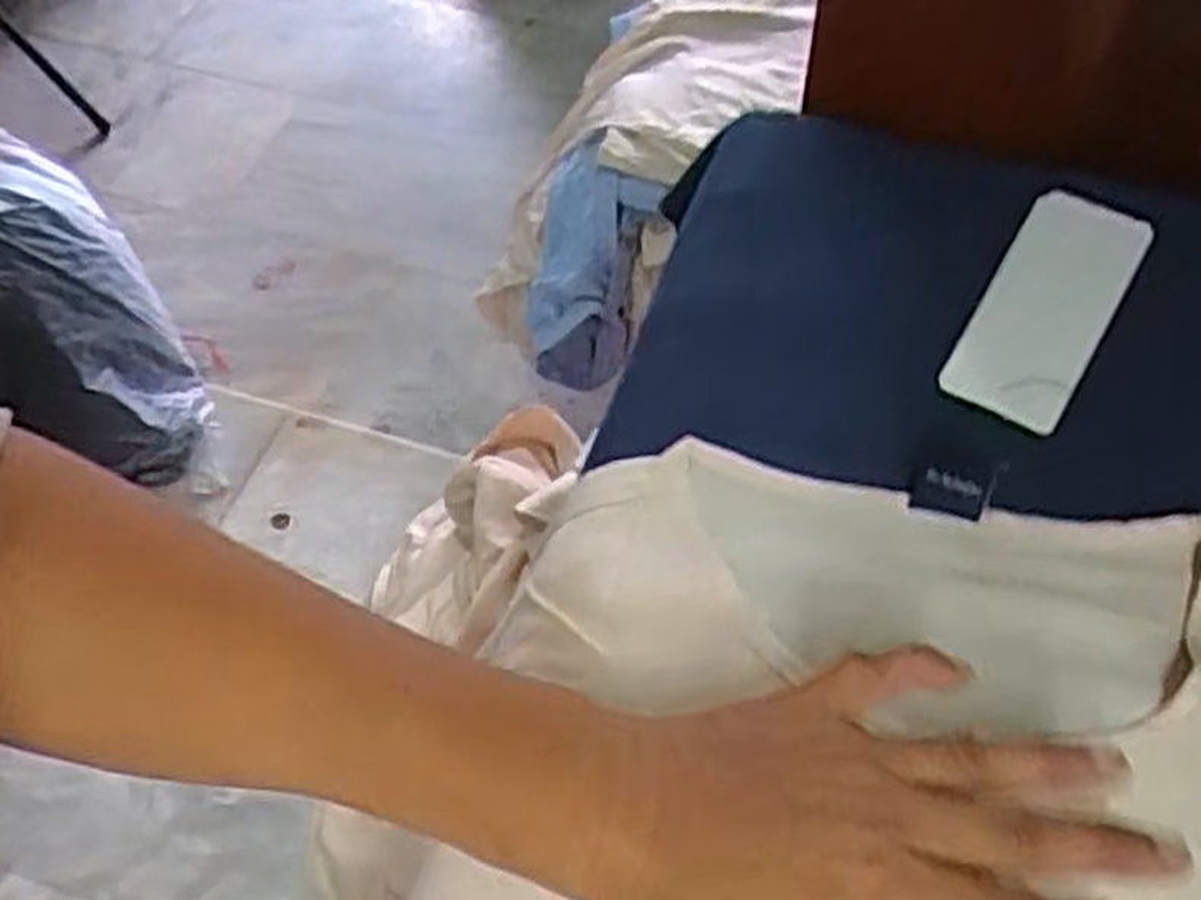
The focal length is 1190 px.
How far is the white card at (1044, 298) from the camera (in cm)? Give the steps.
Endpoints: (1105, 205), (995, 415)
Physical size ≈ 9.5 cm
Apparent size = √((1105 - 995)² + (415 - 205)²) = 237 px
Distance from the camera = focal length · physical size / apparent size = 1190 · 9.5 / 237 = 47.7 cm
